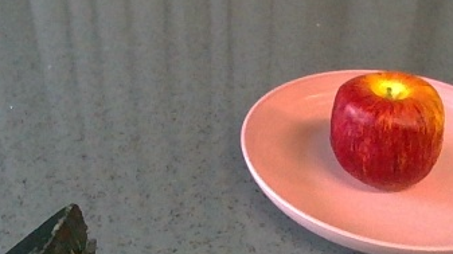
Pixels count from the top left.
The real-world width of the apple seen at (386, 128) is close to 6.6 centimetres.
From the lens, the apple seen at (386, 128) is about 30.2 centimetres away.
